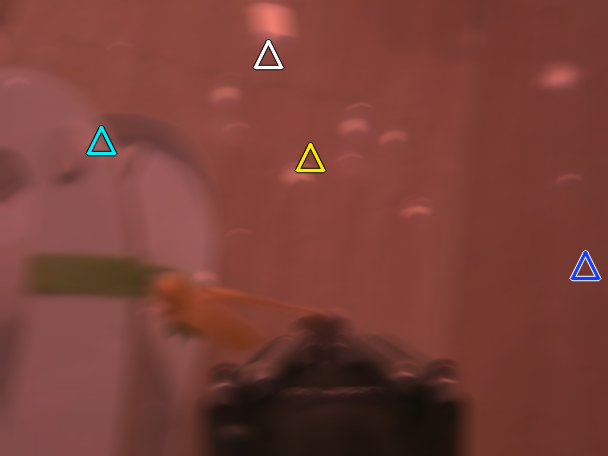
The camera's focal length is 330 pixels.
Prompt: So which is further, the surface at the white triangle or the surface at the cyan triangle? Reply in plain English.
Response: Of the surface at the white triangle and the surface at the cyan triangle, the more distant from the viewpoint is the surface at the white triangle.

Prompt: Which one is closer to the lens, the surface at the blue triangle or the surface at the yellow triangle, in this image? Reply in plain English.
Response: In the depth comparison of the surface at the blue triangle and the surface at the yellow triangle, the closer one is the surface at the blue triangle.

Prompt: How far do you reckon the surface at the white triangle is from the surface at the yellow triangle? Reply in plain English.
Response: In the real scene, the surface at the white triangle and the surface at the yellow triangle are separated by 211 mm, point to point.

